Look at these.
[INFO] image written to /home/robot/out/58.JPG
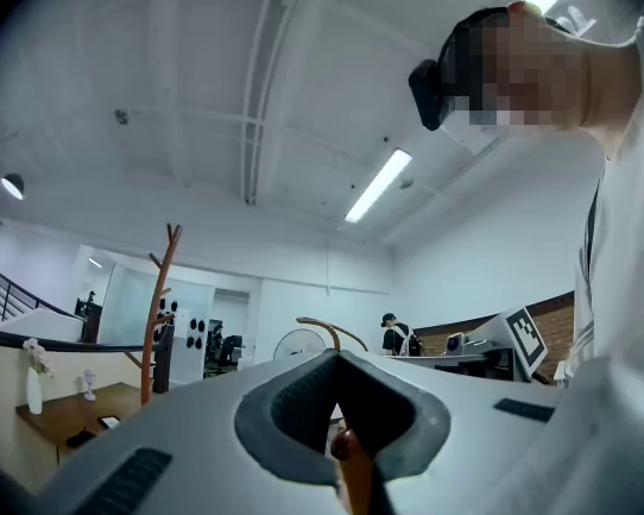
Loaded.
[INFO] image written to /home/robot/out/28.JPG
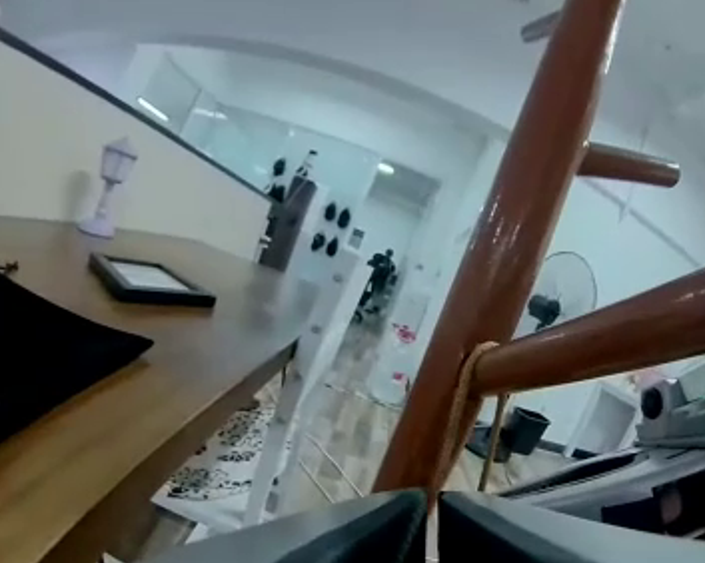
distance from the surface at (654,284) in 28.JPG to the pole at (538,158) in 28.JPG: 3.0 m.
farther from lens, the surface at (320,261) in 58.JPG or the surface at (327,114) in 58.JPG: The surface at (320,261) in 58.JPG.
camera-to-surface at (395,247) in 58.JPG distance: 3.6 m.
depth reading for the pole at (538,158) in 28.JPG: 0.1 m.
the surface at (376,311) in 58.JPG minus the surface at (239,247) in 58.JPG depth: 0.4 m.
